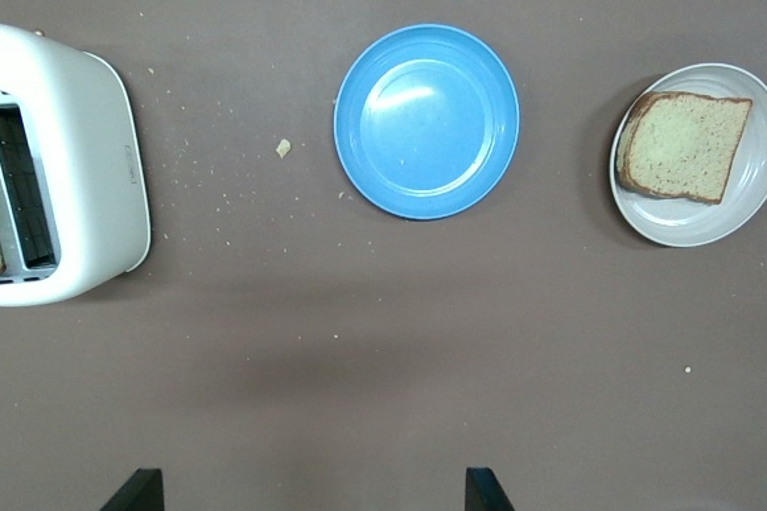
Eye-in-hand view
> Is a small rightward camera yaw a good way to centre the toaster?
no
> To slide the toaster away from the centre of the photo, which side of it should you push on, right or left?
right
